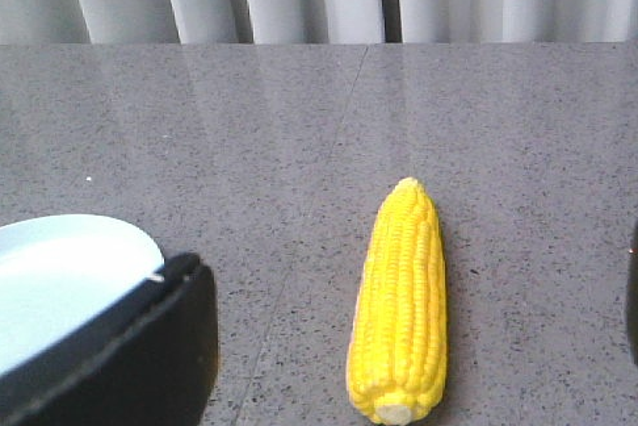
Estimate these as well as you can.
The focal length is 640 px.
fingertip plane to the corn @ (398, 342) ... 164 mm.
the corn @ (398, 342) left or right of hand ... Left.
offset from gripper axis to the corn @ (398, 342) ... Left 12 mm and down 146 mm.
